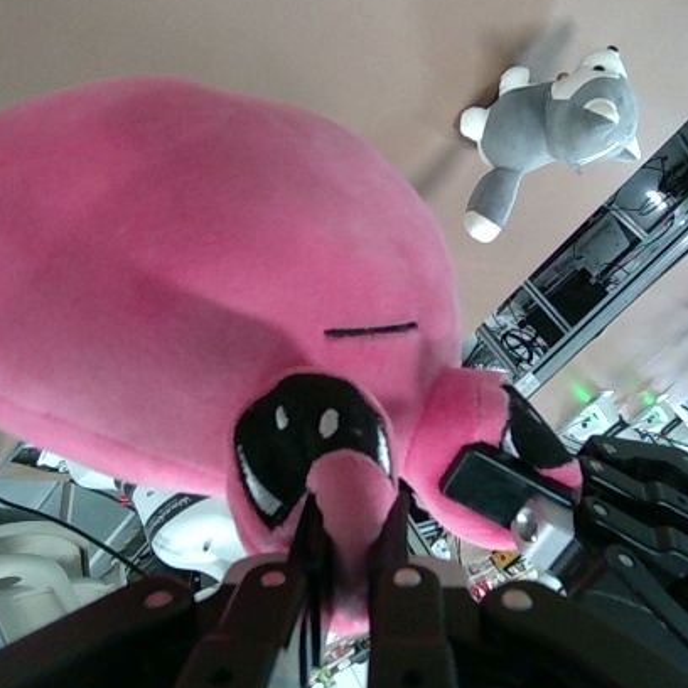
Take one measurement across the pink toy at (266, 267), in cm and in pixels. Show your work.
True size ≈ 12.6 cm
Edge pixels: (143, 481), (346, 131)
Size in pixels = sqrt((346 - 143)^2 + (481 - 131)^2) = 405 px
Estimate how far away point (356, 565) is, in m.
0.14
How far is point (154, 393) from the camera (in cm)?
18.0
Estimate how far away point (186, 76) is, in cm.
56.6
